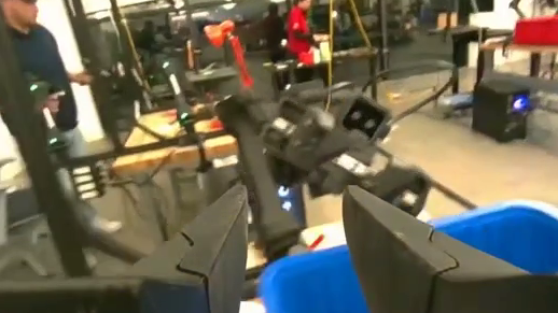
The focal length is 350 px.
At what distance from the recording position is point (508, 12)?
378.6 centimetres

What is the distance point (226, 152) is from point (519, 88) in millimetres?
2893

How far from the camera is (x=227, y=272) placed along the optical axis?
7.6 centimetres

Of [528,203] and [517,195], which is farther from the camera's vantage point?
[517,195]

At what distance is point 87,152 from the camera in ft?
5.739

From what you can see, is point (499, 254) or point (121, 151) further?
point (121, 151)

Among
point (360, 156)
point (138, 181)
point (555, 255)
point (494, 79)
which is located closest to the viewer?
point (360, 156)

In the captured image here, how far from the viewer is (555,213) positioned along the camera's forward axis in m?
0.513

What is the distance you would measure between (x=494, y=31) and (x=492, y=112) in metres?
1.018

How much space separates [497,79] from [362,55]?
6.129 ft

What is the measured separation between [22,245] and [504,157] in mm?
3839

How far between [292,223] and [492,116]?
3386 millimetres

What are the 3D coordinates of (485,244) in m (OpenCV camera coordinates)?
(0.303, 0.130, 0.529)

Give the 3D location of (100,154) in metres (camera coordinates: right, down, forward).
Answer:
(-0.890, -0.011, 1.723)

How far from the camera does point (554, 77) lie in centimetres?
300.4

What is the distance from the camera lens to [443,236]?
0.073 meters

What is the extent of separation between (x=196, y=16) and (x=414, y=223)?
16.561 feet

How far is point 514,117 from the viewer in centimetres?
322.6

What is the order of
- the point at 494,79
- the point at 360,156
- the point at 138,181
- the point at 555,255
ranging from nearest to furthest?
1. the point at 360,156
2. the point at 555,255
3. the point at 138,181
4. the point at 494,79

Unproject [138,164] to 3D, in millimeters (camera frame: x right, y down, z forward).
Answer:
(-664, 35, 1640)

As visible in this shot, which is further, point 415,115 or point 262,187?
point 415,115

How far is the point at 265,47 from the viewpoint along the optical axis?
486.0 cm

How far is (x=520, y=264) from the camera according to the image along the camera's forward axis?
1.770 feet
